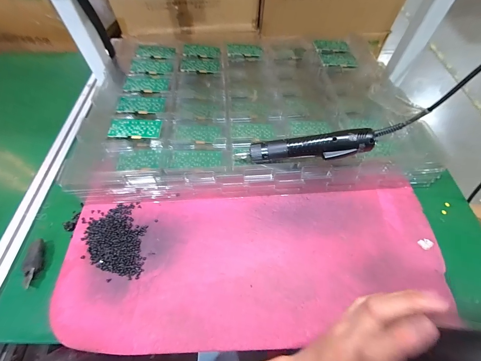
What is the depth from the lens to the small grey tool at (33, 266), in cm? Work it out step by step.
Opposite edges: (42, 238), (25, 288)
Physical size across the view ≈ 8.4 cm
Size in the image = sqrt((42 - 25)^2 + (288 - 238)^2) = 53 px
Focal length ≈ 230 px
Distance from the camera = focal length * physical size / size in the image = 230 * 8.4 / 53 = 36.5 cm
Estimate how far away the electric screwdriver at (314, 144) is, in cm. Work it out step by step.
Opposite edges: (236, 155), (375, 137)
Physical size across the view ≈ 23.7 cm
Size in the image = sqrt((375 - 236)^2 + (155 - 137)^2) = 140 px
Distance from the camera = focal length * physical size / size in the image = 230 * 23.7 / 140 = 38.9 cm
